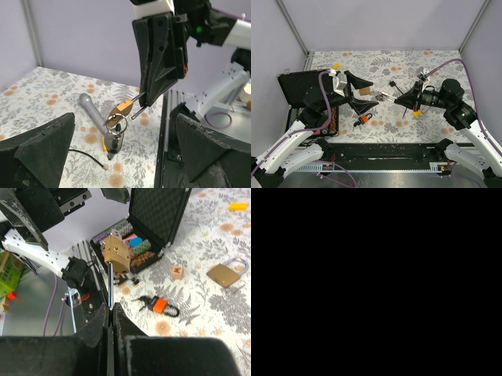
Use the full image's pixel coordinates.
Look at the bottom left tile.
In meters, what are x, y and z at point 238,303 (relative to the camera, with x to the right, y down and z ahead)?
(0.287, 0.055, 0.451)

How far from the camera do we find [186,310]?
48.3cm

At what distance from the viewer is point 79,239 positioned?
0.824 metres

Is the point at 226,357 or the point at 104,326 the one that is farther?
the point at 104,326

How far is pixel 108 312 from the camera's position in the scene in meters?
0.115

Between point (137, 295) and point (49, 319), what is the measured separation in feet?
1.128

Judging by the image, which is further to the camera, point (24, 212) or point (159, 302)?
point (159, 302)

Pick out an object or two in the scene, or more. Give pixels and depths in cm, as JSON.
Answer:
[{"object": "wooden cube", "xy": [177, 271], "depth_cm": 53.8}, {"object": "small brass lock", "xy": [117, 252], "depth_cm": 15.1}]

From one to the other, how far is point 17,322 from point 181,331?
63.9 centimetres

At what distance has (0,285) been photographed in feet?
2.377

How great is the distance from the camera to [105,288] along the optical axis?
0.621m

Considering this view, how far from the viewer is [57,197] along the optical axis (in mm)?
217

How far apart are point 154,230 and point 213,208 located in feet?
0.810

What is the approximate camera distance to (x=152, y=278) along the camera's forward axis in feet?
1.894

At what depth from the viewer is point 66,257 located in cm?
52.4

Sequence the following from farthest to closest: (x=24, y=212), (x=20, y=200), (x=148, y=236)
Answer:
(x=148, y=236)
(x=20, y=200)
(x=24, y=212)

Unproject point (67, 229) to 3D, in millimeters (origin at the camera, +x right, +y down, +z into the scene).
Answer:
(-270, -242, 766)

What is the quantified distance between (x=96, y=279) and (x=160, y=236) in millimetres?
283
